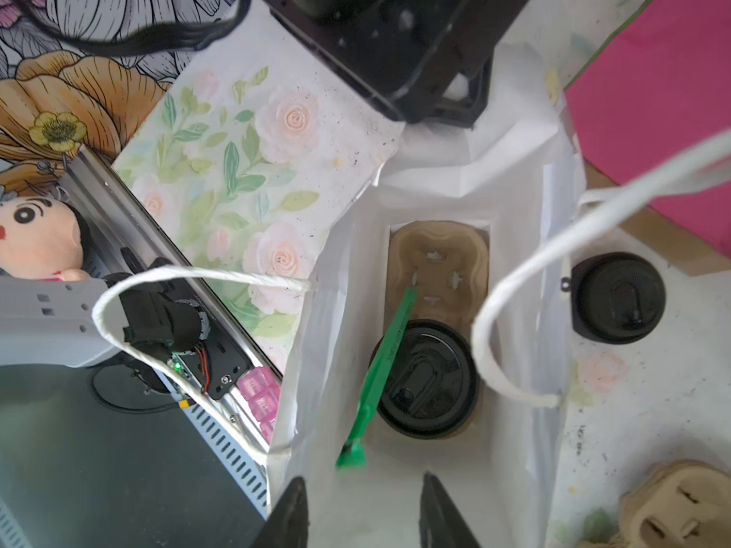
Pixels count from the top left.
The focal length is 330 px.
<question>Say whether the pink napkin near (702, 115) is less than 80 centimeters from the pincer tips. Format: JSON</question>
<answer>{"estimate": true}</answer>
